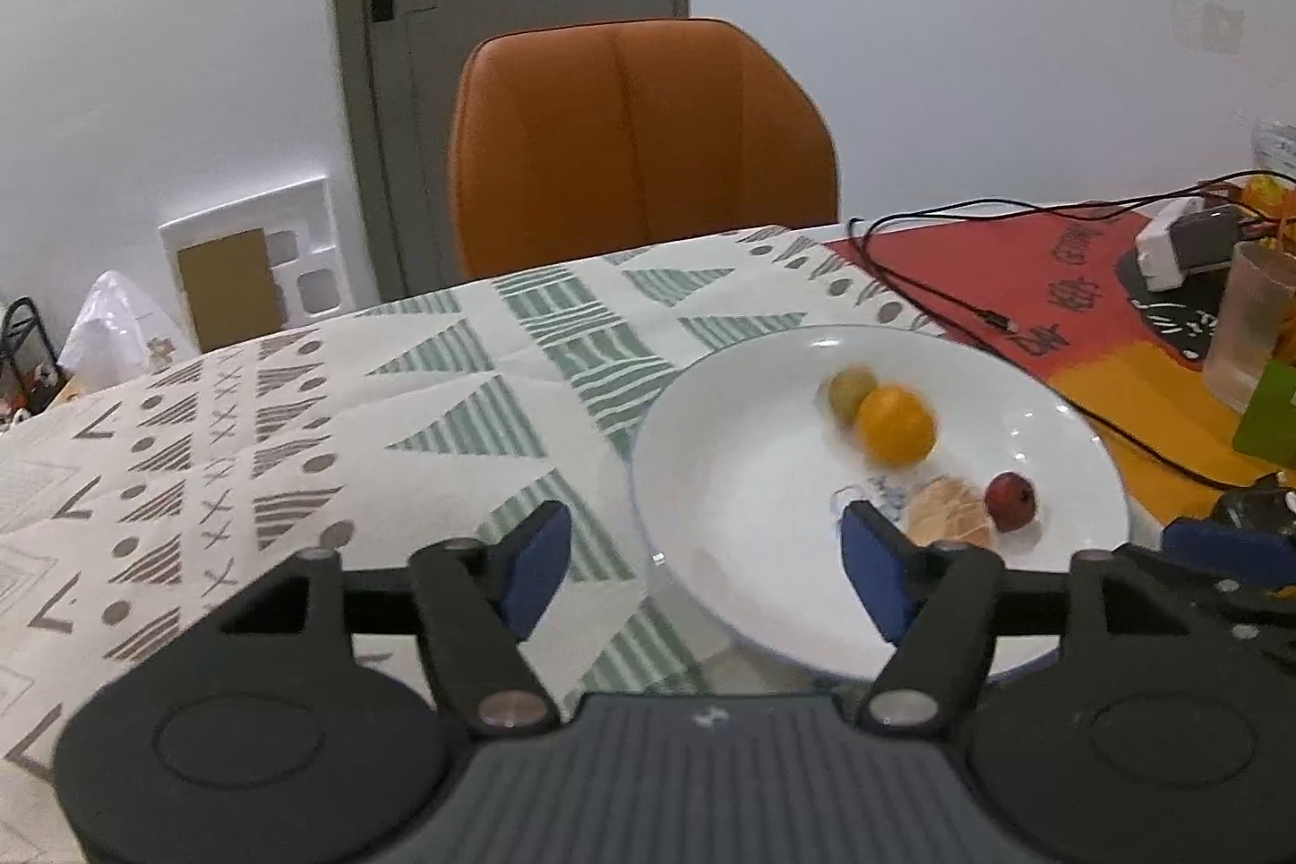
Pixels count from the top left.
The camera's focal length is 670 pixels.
Prompt: Give your best guess for how wide the orange is.
Response: 1.4 inches.

Prompt: What's the distance to the orange from the camera position?
Response: 11.4 inches.

